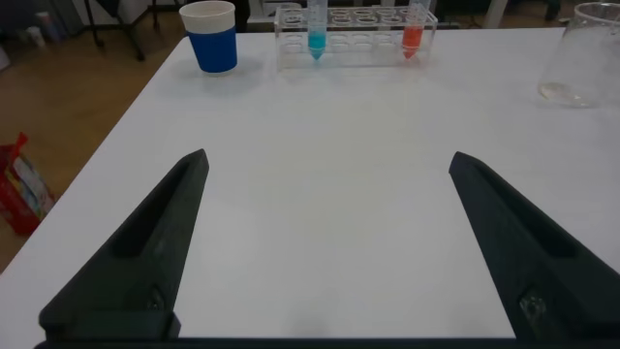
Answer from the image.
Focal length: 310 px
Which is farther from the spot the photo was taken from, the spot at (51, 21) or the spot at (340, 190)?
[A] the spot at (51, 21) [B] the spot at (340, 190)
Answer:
A
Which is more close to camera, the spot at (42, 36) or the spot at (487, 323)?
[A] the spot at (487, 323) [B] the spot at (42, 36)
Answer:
A
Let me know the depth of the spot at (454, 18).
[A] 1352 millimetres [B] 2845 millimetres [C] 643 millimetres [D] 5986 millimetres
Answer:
B
